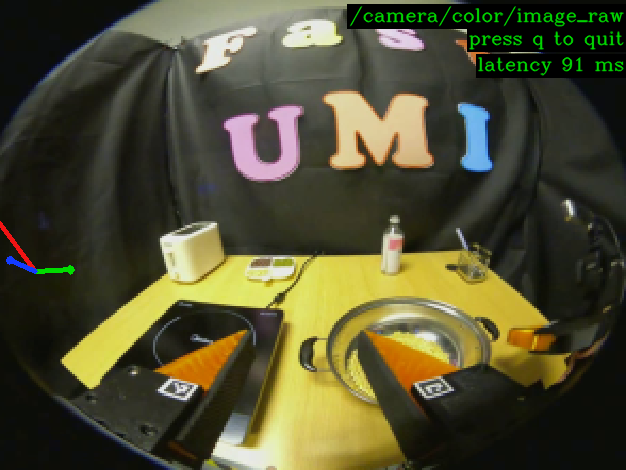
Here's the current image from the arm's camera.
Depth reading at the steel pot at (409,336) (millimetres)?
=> 334 mm
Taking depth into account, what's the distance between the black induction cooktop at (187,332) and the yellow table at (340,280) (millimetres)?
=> 439 mm
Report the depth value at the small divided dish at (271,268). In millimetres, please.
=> 699 mm
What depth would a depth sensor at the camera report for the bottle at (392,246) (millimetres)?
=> 598 mm
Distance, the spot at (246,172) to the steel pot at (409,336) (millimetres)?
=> 740 mm
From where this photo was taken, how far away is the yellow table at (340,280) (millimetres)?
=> 630 mm
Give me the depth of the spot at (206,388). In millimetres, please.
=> 69 mm
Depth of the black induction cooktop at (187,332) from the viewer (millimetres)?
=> 315 mm
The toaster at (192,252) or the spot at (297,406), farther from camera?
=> the toaster at (192,252)
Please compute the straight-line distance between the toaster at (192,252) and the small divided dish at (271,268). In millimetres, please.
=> 260 mm
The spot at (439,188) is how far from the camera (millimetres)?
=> 662 mm
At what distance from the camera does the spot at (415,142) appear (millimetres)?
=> 615 mm
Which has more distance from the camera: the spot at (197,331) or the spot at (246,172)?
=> the spot at (246,172)
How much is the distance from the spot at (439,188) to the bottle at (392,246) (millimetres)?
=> 309 mm
